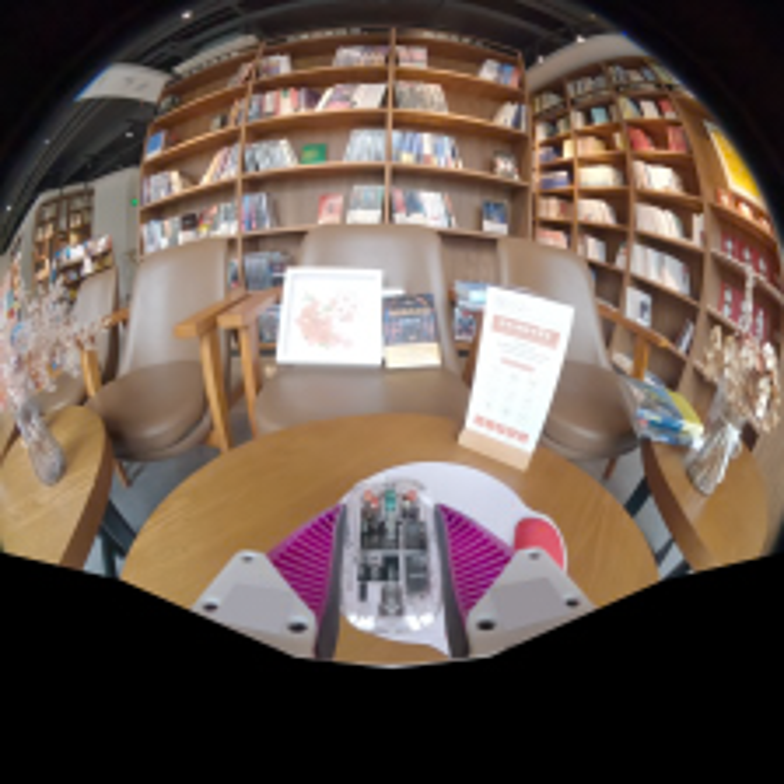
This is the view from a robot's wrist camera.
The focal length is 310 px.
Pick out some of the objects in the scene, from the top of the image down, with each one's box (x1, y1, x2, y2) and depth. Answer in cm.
- stack of magazines: [343, 130, 385, 161], 131.5 cm
- stack of magazines: [392, 130, 462, 168], 134.3 cm
- stack of magazines: [245, 140, 298, 172], 127.0 cm
- green book: [301, 144, 326, 164], 144.0 cm
- stack of magazines: [392, 189, 455, 228], 153.4 cm
- stack of magazines: [242, 192, 276, 231], 147.8 cm
- brown leather armchair: [217, 224, 469, 434], 91.3 cm
- brown leather armchair: [84, 238, 242, 462], 67.2 cm
- brown leather armchair: [497, 238, 665, 476], 69.2 cm
- white framed picture: [276, 266, 382, 368], 85.5 cm
- white sign with wooden base: [458, 287, 574, 469], 32.7 cm
- red cup: [514, 518, 567, 570], 26.7 cm

